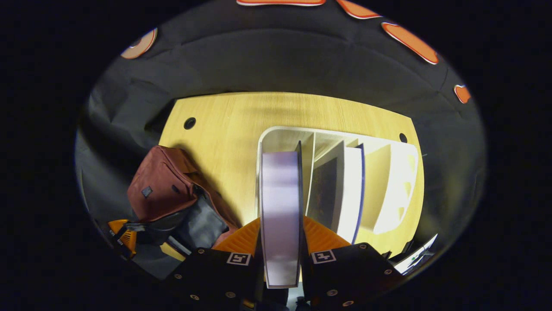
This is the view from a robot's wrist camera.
Tell me how far into the scene the table near (x=241, y=116) sits, measured from the camera. No need to be exact. 17 inches
Of the bookshelf near (x=388, y=185) and the schoolbag near (x=161, y=185), which lies nearer to the camera? the bookshelf
Of the two, the surface at (x=181, y=200) and the surface at (x=240, y=115), which one is farther back? the surface at (x=240, y=115)
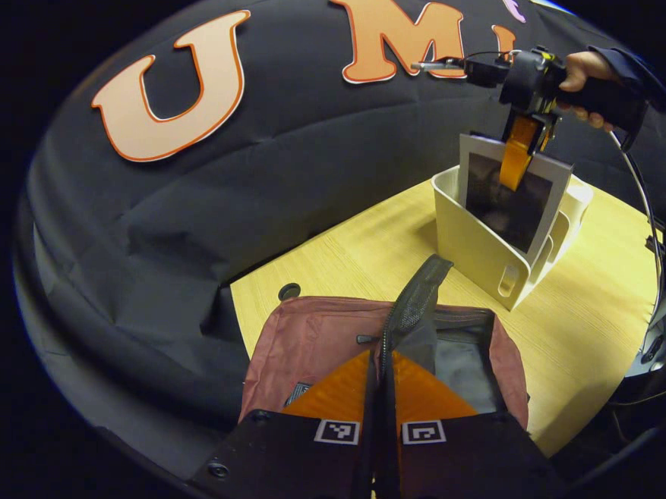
Tell me how far into the scene the cream bookshelf near (x=475, y=253) sits, measured from the camera. No need to be exact. 15 inches
Of the surface at (x=266, y=289) and the maroon schoolbag near (x=315, y=344), which lies nearer to the camera? the maroon schoolbag near (x=315, y=344)
Of the two, the surface at (x=459, y=268) and the surface at (x=329, y=286), which one is farther back? the surface at (x=329, y=286)
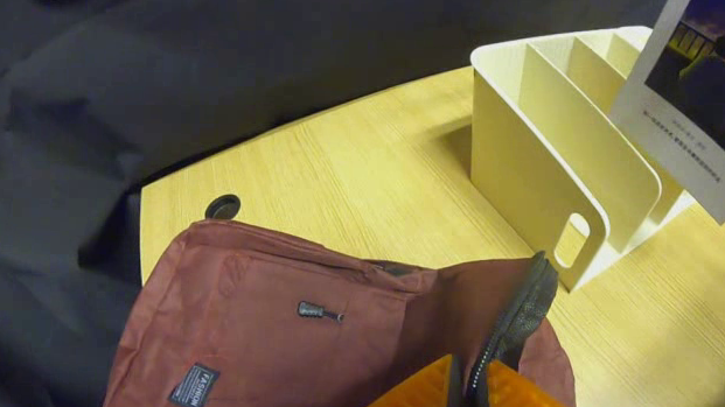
Tell me how far into the scene the surface at (x=425, y=198) sits, measured from the camera. No need to be exact. 19 inches
Of the surface at (x=187, y=261) and the table near (x=368, y=173), which lies nearer to the camera? the surface at (x=187, y=261)
Of the two, the surface at (x=423, y=191) and the surface at (x=583, y=140), which one is farther back? the surface at (x=423, y=191)
